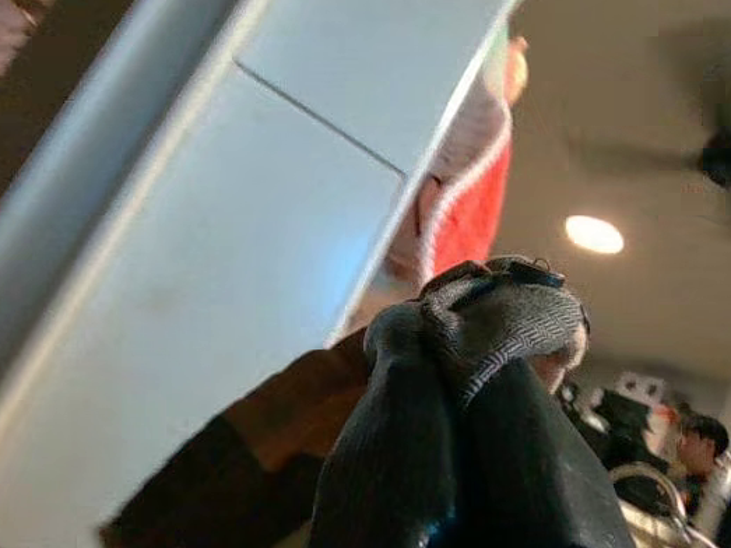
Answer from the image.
point 436,204 camera distance - 40.7 centimeters
point 338,108 camera distance - 35.7 centimeters
point 171,372 camera distance - 31.6 centimeters
point 2,231 camera distance - 27.9 centimeters
point 25,284 camera distance - 28.4 centimeters
